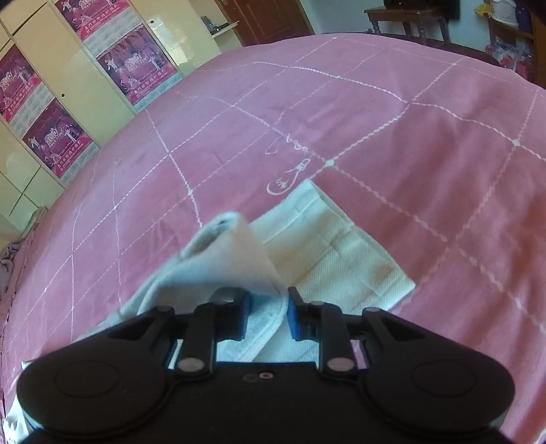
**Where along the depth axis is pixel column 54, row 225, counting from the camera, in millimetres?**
747

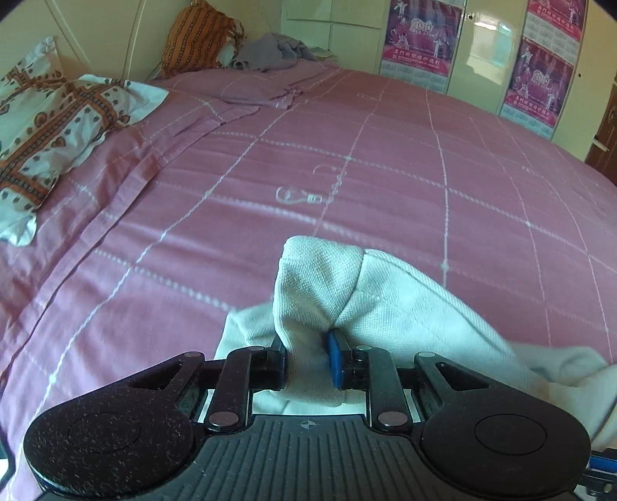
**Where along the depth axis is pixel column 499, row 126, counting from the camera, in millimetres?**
771

